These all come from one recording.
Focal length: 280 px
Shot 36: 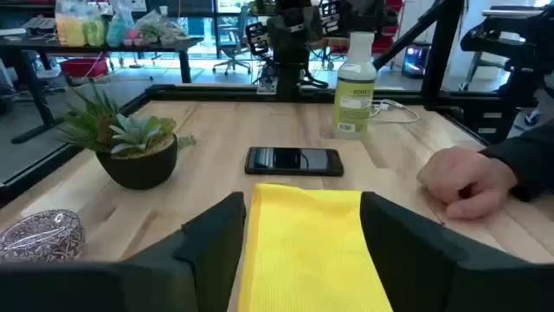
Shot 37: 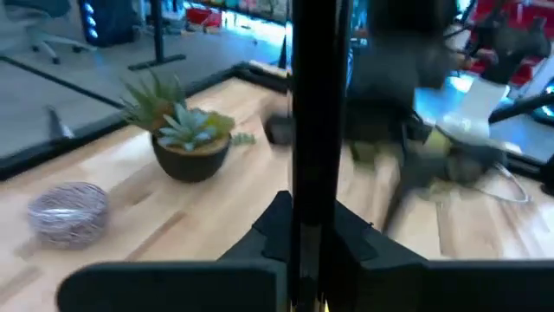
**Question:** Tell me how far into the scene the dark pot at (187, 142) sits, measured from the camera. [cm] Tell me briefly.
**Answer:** 33.8 centimetres or so.

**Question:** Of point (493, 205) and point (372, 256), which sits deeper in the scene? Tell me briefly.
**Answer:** Point (493, 205) is further away.

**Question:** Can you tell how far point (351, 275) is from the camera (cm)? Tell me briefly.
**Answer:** The depth is 6.6 centimetres.

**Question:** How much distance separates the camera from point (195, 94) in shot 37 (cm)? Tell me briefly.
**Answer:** Depth: 62.9 centimetres.

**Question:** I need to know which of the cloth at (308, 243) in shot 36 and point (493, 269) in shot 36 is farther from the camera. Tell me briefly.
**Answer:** It's the cloth at (308, 243) in shot 36.

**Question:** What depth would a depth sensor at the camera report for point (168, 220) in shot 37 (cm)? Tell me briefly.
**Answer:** Roughly 33.5 centimetres.

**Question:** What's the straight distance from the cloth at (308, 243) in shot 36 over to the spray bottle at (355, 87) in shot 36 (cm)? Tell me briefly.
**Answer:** My estimate is 29.9 centimetres.

